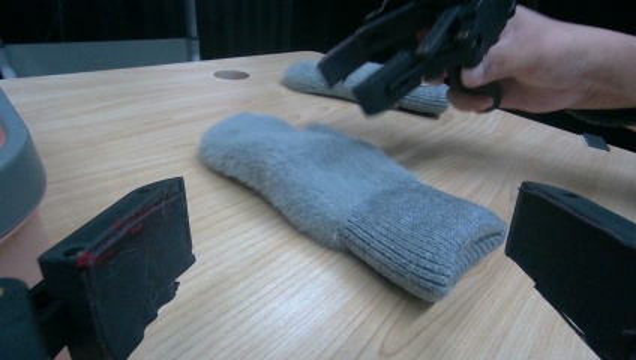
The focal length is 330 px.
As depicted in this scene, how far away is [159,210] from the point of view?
0.243ft

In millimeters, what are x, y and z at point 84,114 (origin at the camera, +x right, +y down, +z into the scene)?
(-224, -63, 310)

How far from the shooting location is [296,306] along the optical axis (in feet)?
0.52

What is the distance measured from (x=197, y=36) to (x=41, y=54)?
0.47 meters

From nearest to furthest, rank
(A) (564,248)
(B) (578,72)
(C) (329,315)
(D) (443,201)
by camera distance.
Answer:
1. (A) (564,248)
2. (C) (329,315)
3. (D) (443,201)
4. (B) (578,72)

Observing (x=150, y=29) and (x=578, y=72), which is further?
(x=150, y=29)

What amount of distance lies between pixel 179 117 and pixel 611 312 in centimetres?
34.3

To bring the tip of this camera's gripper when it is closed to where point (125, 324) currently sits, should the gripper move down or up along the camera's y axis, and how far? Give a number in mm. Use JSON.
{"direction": "down", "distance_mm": 21}

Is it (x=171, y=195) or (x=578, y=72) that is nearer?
(x=171, y=195)

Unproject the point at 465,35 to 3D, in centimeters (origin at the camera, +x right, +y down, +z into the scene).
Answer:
(8.7, -8.5, 19.0)

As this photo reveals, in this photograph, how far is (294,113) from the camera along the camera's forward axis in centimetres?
37.1

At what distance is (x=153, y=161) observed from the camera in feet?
0.83

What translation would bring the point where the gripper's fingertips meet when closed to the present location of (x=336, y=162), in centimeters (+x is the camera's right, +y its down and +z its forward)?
(0.3, -1.9, 10.8)

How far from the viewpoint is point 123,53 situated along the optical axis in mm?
1089

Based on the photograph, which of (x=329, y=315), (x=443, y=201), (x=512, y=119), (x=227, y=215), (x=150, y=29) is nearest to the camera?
(x=329, y=315)

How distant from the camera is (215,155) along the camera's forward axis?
0.795 ft

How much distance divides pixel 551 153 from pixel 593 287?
352mm

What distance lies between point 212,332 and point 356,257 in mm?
87

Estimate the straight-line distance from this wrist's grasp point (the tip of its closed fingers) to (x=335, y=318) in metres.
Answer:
0.07

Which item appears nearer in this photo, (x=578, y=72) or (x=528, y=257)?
(x=528, y=257)

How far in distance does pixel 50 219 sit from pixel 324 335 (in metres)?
0.17

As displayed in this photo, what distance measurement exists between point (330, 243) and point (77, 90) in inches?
13.96

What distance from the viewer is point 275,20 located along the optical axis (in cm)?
109.9

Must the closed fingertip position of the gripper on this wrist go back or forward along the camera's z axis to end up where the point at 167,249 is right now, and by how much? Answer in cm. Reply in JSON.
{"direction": "back", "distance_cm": 3.6}

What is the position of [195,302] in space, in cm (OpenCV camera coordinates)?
(-5.8, 5.7, 15.3)

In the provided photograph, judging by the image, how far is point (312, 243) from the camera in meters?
0.20

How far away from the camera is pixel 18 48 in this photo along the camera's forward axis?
0.97 m
